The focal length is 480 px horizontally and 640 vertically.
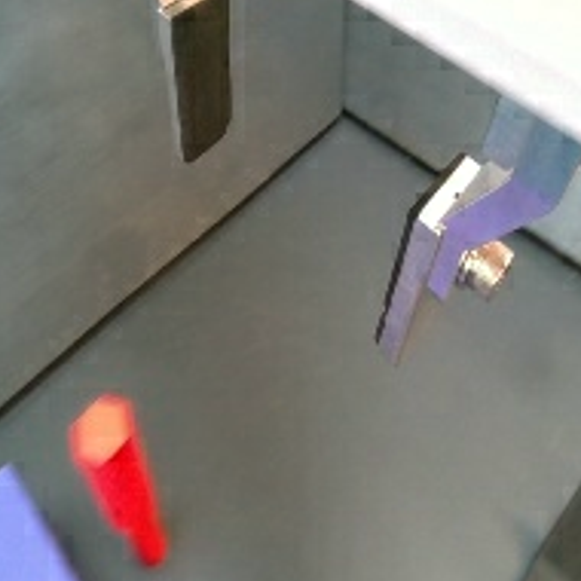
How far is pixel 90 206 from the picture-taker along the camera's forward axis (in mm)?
327

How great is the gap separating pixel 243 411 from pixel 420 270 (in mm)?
201

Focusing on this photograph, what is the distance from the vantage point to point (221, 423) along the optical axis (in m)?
0.299

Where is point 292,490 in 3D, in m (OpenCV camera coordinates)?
(0.001, 0.088, 0.278)

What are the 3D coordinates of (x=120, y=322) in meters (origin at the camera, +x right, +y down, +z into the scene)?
(-0.122, 0.017, 0.337)

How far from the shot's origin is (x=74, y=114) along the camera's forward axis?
0.324m

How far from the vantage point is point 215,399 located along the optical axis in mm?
308

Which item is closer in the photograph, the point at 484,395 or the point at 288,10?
the point at 484,395

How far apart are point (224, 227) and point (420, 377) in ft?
0.577

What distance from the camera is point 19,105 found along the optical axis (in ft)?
0.998

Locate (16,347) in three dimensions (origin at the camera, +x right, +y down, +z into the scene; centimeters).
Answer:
(-17.8, 2.8, 29.8)

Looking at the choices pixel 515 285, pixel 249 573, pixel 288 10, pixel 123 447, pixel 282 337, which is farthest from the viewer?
pixel 288 10

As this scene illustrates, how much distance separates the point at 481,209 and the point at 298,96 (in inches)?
13.60

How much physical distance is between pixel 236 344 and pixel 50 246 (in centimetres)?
13.5

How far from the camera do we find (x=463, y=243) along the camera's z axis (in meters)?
0.114

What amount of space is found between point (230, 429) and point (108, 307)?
114mm

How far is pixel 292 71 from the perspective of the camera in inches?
16.89

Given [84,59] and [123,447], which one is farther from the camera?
[84,59]

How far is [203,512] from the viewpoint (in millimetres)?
269

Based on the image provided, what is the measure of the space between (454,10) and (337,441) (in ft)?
0.813

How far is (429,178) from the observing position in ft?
1.398

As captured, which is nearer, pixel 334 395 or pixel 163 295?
pixel 334 395

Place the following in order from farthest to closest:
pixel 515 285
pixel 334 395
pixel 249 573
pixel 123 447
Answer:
pixel 515 285 > pixel 334 395 > pixel 249 573 > pixel 123 447
